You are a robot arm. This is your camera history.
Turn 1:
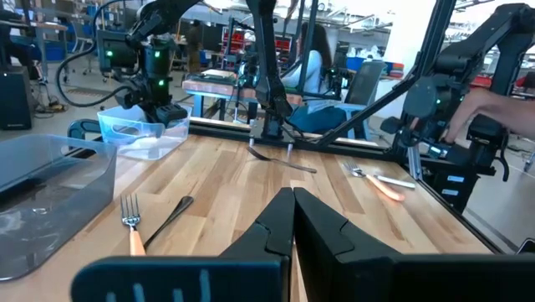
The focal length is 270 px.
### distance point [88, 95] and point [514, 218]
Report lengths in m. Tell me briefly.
About 5.325 m.

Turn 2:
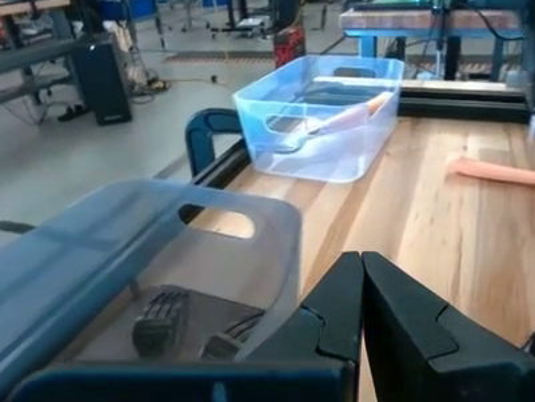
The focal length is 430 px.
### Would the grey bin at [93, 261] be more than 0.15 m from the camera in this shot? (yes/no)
yes

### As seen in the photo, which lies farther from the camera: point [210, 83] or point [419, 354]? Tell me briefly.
It's point [210, 83].

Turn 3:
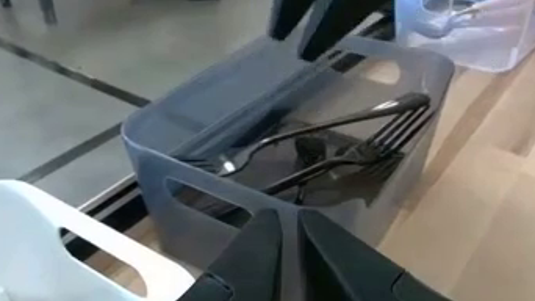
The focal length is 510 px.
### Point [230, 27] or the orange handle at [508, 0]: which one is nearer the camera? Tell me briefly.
Looks like the orange handle at [508, 0].

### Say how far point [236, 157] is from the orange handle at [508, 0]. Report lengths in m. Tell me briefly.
Roughly 0.302 m in a straight line.

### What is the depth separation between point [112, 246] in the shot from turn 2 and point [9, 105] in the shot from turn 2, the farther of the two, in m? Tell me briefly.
Approximately 3.679 m.

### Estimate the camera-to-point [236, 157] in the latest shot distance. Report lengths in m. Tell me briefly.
Close to 0.377 m.

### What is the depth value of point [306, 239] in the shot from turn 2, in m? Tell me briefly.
The depth is 0.355 m.

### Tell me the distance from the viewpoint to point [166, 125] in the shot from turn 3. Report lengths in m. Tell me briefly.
Close to 0.320 m.

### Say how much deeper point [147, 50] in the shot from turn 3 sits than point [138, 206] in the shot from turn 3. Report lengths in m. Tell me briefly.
Just about 2.556 m.

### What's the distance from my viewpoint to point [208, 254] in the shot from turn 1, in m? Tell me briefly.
About 0.338 m.

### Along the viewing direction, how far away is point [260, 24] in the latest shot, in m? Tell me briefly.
Around 3.217 m.

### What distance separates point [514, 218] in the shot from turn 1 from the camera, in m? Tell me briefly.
Looks like 2.192 m.

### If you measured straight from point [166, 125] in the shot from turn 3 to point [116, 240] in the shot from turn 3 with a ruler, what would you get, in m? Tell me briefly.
I'd say 0.127 m.

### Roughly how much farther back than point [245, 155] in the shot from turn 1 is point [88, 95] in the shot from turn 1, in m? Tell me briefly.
3.440 m farther.

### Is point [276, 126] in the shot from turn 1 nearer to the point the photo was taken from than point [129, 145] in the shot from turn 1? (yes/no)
no

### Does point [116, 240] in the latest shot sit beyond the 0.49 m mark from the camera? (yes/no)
no

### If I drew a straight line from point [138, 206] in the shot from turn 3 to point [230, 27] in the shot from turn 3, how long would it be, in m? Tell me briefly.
About 2.966 m apart.

